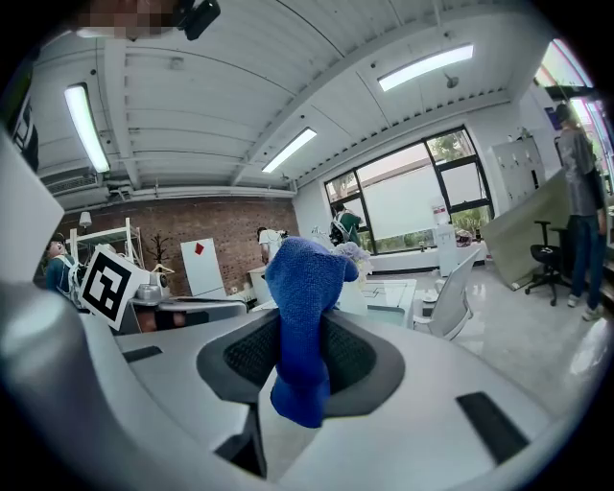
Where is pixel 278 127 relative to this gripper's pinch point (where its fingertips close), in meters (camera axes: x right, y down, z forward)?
(-0.350, -1.616, 1.544)

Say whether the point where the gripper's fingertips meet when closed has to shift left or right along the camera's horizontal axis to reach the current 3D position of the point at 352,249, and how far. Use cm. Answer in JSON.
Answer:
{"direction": "right", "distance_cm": 16.5}

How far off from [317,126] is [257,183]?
217.1cm

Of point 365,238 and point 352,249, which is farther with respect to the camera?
point 365,238

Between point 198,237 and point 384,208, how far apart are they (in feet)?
13.176

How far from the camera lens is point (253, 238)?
343.7 centimetres

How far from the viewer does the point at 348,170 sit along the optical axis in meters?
3.345

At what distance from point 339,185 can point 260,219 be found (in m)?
2.236

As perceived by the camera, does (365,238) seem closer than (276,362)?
No

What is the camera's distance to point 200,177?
2536 mm

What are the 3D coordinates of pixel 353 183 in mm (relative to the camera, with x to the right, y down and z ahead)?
(1200, -1452, 3354)

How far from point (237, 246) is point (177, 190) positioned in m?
1.695

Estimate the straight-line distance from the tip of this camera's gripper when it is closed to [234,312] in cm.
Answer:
10.4

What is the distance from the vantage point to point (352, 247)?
468 millimetres

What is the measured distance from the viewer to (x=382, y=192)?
2953 millimetres

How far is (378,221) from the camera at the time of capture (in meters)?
3.128

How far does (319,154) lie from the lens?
2.982 m

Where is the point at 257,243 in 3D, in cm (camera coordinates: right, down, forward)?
(-117.2, 2.3, 348.6)

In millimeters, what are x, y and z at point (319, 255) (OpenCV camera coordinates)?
(10, 9, 97)

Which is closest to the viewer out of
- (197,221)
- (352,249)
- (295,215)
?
(352,249)

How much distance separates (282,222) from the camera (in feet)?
13.447

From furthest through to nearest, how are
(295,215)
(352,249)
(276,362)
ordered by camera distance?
(295,215) > (352,249) > (276,362)

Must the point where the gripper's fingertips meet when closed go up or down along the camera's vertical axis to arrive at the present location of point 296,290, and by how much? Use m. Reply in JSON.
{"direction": "up", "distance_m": 0.023}

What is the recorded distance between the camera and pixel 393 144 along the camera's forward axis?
7.563ft

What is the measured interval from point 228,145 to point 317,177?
2.371 metres

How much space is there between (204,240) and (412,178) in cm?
408.4

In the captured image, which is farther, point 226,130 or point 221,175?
point 221,175
